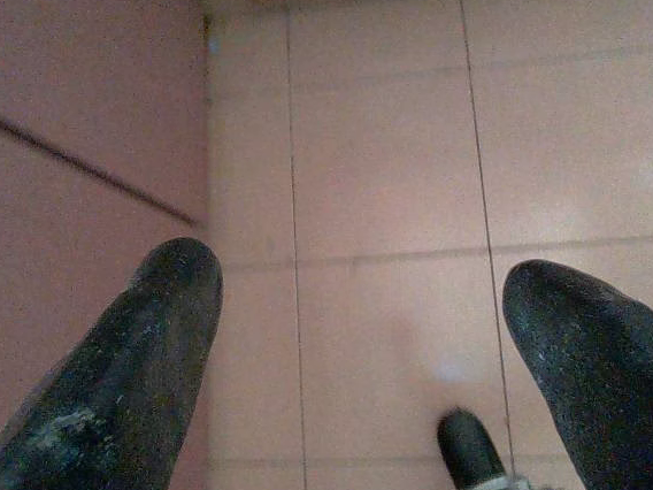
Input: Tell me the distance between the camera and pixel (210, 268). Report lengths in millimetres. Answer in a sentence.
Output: By my estimate, pixel (210, 268) is 100 mm from the camera.
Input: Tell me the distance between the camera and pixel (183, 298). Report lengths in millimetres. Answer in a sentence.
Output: By my estimate, pixel (183, 298) is 82 mm from the camera.
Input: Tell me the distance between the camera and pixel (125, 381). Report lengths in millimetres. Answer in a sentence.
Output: By my estimate, pixel (125, 381) is 62 mm from the camera.
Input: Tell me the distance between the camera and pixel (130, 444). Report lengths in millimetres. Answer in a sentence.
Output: By my estimate, pixel (130, 444) is 62 mm from the camera.
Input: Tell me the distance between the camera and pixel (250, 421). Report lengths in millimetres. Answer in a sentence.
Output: By my estimate, pixel (250, 421) is 711 mm from the camera.
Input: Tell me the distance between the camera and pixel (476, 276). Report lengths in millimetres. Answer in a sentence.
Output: By my estimate, pixel (476, 276) is 680 mm from the camera.
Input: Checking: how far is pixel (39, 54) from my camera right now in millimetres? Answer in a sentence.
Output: Pixel (39, 54) has a depth from the camera of 399 mm.
